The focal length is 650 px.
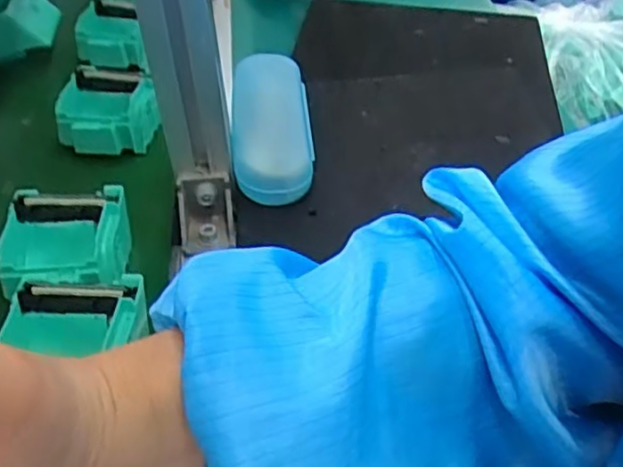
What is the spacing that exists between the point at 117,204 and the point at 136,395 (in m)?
0.24

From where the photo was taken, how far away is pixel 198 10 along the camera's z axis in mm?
382

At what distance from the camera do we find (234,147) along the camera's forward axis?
0.46 m

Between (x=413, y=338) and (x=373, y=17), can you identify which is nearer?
(x=413, y=338)

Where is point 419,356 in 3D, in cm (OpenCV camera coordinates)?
(4.6, 5.2, 27.6)

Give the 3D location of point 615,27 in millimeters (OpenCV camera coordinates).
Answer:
(517, -351, 1084)

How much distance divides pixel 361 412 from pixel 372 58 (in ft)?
1.80

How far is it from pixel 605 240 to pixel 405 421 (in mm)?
108

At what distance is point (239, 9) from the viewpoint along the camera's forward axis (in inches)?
28.55

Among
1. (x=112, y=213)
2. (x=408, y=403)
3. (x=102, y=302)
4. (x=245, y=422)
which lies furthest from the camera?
(x=112, y=213)

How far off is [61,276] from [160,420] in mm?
213

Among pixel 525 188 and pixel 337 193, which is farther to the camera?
pixel 337 193

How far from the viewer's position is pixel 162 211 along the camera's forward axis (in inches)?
22.46

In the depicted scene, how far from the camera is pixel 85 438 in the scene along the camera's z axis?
7.94 inches

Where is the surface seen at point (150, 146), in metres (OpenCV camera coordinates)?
(-0.134, -0.072, 0.547)

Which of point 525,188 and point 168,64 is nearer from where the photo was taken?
point 525,188

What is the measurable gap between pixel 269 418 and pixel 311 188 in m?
0.25

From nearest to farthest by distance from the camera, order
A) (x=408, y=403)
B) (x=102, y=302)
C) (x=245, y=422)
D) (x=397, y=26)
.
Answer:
(x=245, y=422), (x=408, y=403), (x=102, y=302), (x=397, y=26)

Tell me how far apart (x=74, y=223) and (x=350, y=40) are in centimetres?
39.8

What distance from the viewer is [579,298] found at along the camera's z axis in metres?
0.26

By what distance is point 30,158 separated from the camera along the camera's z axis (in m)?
0.54

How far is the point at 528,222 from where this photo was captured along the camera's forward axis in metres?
0.29

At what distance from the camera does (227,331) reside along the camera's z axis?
0.775 feet
